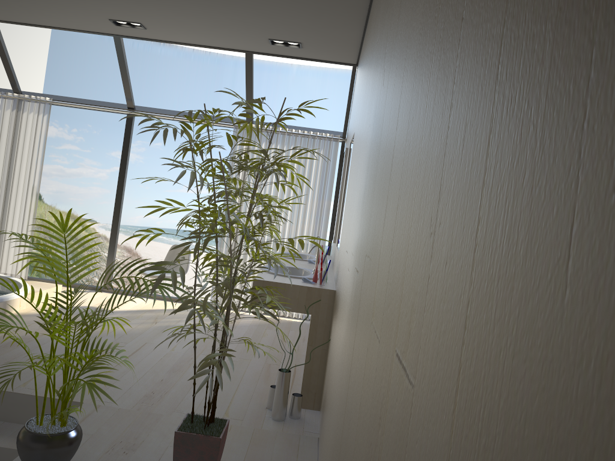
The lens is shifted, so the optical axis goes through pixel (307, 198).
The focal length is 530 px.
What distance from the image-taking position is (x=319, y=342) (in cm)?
339

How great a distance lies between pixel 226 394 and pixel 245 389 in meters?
0.17

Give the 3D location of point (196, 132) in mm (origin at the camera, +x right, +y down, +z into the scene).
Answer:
(-456, -270, 2187)

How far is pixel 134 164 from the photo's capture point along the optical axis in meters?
15.7

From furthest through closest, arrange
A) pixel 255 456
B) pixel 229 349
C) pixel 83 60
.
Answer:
pixel 83 60 → pixel 255 456 → pixel 229 349

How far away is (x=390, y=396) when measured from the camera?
0.82 metres

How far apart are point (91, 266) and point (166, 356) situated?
12449 mm

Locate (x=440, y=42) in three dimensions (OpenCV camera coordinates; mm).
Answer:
(198, -232, 790)

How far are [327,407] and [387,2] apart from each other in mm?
1830

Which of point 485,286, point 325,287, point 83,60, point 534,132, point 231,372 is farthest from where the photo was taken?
point 83,60

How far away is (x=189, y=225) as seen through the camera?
219 centimetres

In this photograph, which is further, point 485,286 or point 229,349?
point 229,349

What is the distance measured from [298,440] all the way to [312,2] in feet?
9.55

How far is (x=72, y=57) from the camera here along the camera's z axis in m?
14.7

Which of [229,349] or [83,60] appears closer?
[229,349]

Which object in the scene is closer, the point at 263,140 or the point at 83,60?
the point at 263,140

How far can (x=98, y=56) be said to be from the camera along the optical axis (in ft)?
49.7

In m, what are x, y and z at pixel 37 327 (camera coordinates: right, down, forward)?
(-2.21, 1.06, 4.36)

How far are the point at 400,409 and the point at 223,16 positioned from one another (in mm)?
4203

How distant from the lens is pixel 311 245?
5.87m

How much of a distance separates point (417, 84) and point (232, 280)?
157cm

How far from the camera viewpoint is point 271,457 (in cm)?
269

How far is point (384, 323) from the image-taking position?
98cm
